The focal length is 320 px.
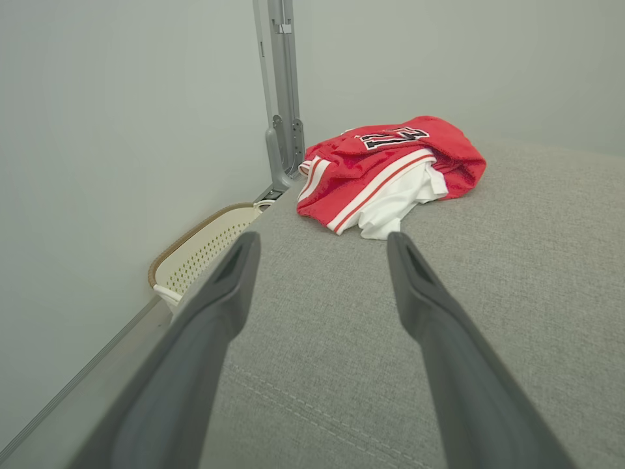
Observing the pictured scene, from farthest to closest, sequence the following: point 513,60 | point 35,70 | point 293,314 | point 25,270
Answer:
point 513,60 → point 25,270 → point 35,70 → point 293,314

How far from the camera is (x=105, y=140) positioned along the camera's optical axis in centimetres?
47.5

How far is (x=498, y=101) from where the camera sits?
708mm

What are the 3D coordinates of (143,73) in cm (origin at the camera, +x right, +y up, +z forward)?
(-27.7, 26.4, 50.4)

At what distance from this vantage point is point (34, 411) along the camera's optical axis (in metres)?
0.461

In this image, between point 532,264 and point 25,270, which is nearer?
point 532,264

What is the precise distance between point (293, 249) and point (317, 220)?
40 millimetres

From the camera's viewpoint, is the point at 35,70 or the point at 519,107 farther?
the point at 519,107

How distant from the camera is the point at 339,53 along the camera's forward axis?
806 mm

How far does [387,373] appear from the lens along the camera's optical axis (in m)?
0.213

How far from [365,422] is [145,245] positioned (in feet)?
1.729

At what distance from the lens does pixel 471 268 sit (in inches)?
10.31

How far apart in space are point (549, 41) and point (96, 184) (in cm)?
87.8

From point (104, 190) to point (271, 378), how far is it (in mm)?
437

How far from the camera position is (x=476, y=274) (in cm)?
25.6

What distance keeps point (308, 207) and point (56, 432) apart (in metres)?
0.519

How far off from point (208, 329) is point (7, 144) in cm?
46.7

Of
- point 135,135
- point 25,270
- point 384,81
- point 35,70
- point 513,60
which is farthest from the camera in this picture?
point 384,81

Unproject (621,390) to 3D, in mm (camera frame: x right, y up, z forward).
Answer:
(186, -95, 184)

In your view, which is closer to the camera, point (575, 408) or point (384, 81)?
point (575, 408)

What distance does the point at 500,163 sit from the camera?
0.395 m

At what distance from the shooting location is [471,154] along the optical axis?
33.5 cm

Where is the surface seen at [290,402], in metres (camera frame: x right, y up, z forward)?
(-0.015, -0.110, 0.210)
